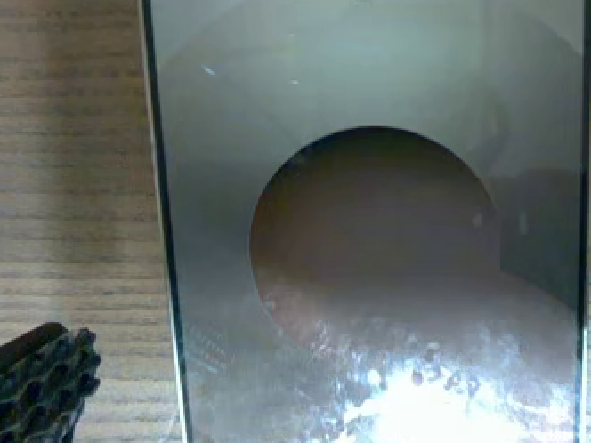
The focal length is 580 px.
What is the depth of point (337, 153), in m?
0.098
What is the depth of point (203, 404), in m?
0.107
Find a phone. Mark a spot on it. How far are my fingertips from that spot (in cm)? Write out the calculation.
Where the fingertips would meet: at (356, 361), depth ≈ 9.5 cm
Phone: at (371, 84), depth ≈ 9.5 cm
Ahead = object depth - fingertip depth = 9.5 - 9.5 = 0.0 cm
Right of the fingertips ≈ 0.2 cm
Down from the fingertips ≈ -4.6 cm
Total distance = sqrt(ahead^2 + right^2 + down^2) = sqrt(0.0^2 + 0.2^2 + (-4.6)^2) = 4.6 cm
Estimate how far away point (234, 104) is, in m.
0.097
